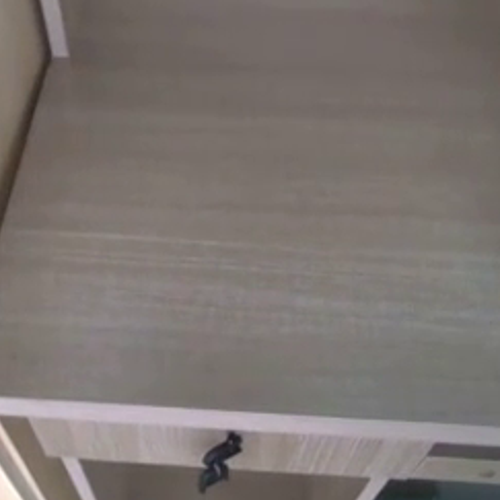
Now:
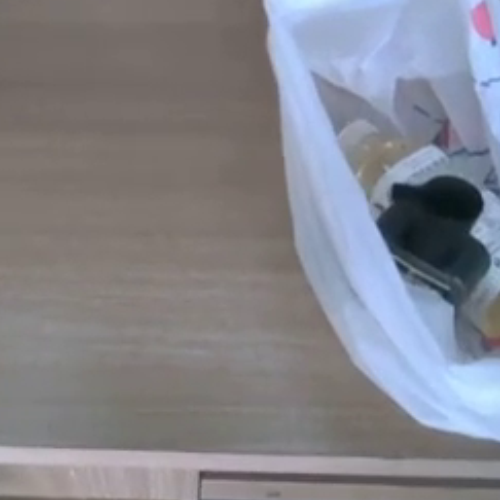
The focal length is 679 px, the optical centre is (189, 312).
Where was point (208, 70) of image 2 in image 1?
[409, 57]
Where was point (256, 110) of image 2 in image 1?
[464, 96]
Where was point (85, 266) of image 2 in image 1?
[326, 244]
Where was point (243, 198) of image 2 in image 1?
[469, 182]
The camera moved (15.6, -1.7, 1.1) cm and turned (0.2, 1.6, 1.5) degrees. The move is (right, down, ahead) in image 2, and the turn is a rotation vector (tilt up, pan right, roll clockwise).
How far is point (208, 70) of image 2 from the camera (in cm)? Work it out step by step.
Same point in image 1: (409, 57)
Lens distortion: small
Corrected for the turn = (409, 57) rotated by (-0.2, -1.6, -1.5) degrees = (381, 56)
Shift in x = 381 - 208 = 173 px
Pixels from centre = 381 - 189 = 192 px
Depth = (focal length * move right - pixels from centre * move ahead) / shift = (679 * 15.6 - 192 * 1.1) / 173 = (10592.4 - 211.2) / 173 = 10381.2 / 173 = 60.0 cm
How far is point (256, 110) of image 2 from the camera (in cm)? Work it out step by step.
Same point in image 1: (464, 96)
Lens distortion: small
Corrected for the turn = (464, 96) rotated by (-0.2, -1.6, -1.5) degrees = (436, 94)
Shift in x = 436 - 256 = 180 px
Pixels from centre = 436 - 189 = 247 px
Depth = (focal length * move right - pixels from centre * move ahead) / shift = (679 * 15.6 - 247 * 1.1) / 180 = (10592.4 - 271.7) / 180 = 10320.7 / 180 = 57.3 cm
